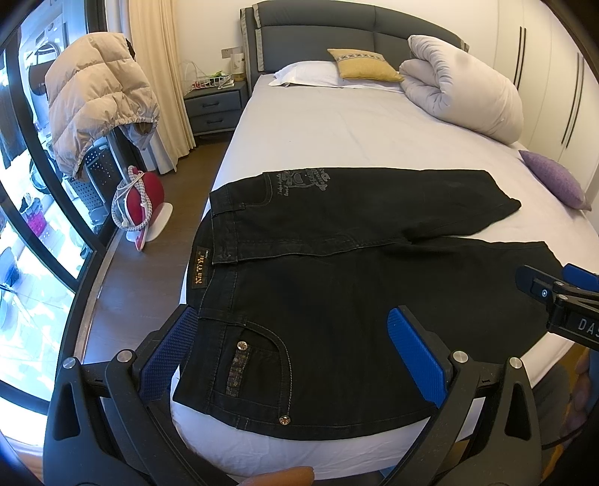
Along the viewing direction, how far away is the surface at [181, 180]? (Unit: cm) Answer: Maybe 167.5 centimetres.
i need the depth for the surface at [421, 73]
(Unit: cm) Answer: The camera is 109.6 centimetres from the surface at [421, 73].
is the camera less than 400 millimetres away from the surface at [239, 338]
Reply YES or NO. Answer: YES
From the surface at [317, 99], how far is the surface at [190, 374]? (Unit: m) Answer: About 1.229 metres apart.
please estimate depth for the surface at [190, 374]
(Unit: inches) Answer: The depth is 8.7 inches.
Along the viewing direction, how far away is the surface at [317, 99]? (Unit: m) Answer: Around 1.044 metres.
